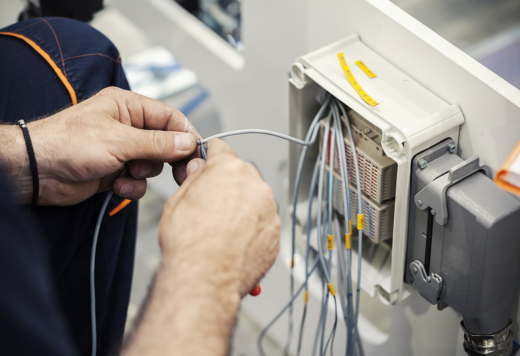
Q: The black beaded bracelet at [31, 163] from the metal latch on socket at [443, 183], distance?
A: The distance is about 31.2 cm.
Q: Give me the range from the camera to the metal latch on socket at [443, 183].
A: Roughly 62.8 cm from the viewpoint.
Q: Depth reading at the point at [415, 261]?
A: I'd estimate 69.3 cm.
